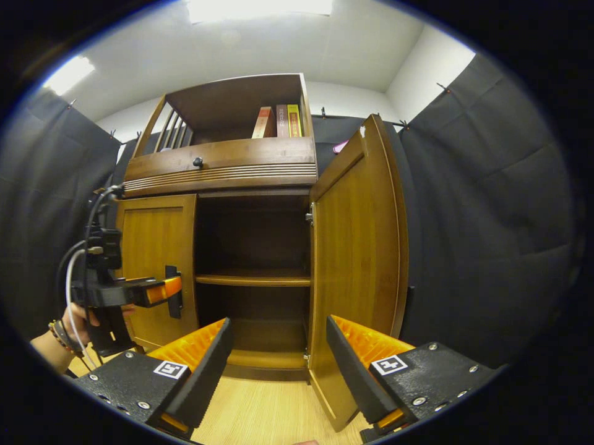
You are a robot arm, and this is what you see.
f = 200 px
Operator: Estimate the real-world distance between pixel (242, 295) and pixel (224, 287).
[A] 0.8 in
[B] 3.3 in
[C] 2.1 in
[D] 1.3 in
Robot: B
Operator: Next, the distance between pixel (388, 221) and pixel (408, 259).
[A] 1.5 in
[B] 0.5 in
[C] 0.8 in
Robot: A
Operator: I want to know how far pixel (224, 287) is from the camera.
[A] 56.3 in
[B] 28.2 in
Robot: B
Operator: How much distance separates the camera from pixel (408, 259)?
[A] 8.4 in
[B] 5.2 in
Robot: B
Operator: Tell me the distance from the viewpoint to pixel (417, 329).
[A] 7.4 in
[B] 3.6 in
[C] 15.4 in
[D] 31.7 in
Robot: D
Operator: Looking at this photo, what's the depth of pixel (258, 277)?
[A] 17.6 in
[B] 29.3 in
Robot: A
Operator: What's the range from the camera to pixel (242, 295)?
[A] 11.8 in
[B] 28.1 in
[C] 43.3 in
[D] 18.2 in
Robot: B
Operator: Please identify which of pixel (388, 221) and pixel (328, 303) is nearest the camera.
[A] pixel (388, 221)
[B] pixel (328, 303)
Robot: A
